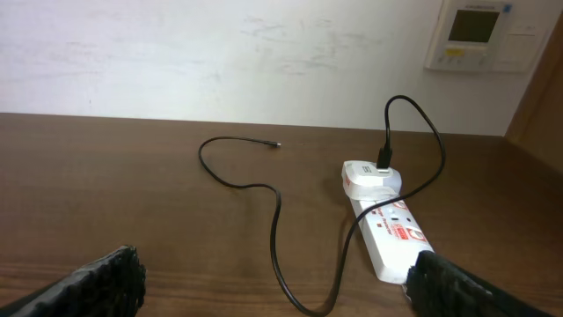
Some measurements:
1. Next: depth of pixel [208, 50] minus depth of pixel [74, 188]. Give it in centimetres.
15.8
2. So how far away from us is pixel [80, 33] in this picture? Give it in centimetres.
52.7
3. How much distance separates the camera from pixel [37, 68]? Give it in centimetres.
55.4
